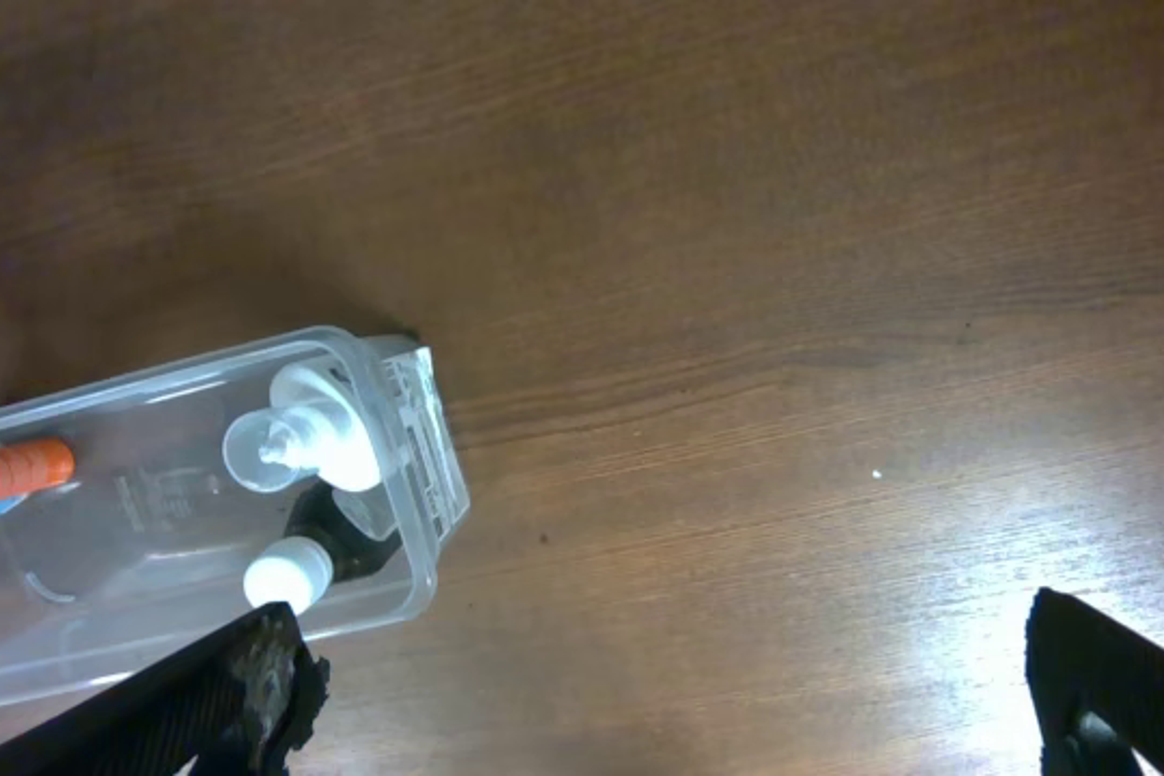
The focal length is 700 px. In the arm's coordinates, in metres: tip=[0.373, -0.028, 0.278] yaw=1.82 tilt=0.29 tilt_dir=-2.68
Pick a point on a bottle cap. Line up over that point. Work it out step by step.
Bottle cap: pixel (287, 574)
Where the gripper would land: (674, 373)
Offset right in the picture: about -0.156 m
Offset up in the picture: about -0.072 m
Picture right, in the arm's axes = (cos(yaw), sin(yaw)) = (cos(1.82), sin(1.82)) = (-0.247, 0.969)
Picture up, in the arm's axes = (-sin(yaw), cos(yaw)) = (-0.969, -0.247)
Move = offset right * picture right + offset up * picture up = -0.156 * (-0.247, 0.969) + (-0.072) * (-0.969, -0.247) = (0.108, -0.133) m
New position = tip + move = (0.373, -0.028) + (0.108, -0.133) = (0.481, -0.161) m
Length of the move = sqrt(0.108^2 + (-0.133)^2) = 0.171 m
Lined up before the move (within 0.02 m)? 0.171 >= 0.02, so no
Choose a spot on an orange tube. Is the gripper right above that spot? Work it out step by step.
Orange tube: pixel (1, 473)
Where the gripper would land: (674, 373)
Offset right in the picture: about -0.355 m
Offset up in the picture: about -0.053 m
Picture right, in the arm's axes = (cos(yaw), sin(yaw)) = (cos(1.82), sin(1.82)) = (-0.247, 0.969)
Picture up, in the arm's axes = (-sin(yaw), cos(yaw)) = (-0.969, -0.247)
Move = offset right * picture right + offset up * picture up = -0.355 * (-0.247, 0.969) + (-0.053) * (-0.969, -0.247) = (0.139, -0.331) m
New position = tip + move = (0.373, -0.028) + (0.139, -0.331) = (0.512, -0.359) m
Length of the move = sqrt(0.139^2 + (-0.331)^2) = 0.359 m
Lined up (within 0.02 m)? 0.359 >= 0.02, so no
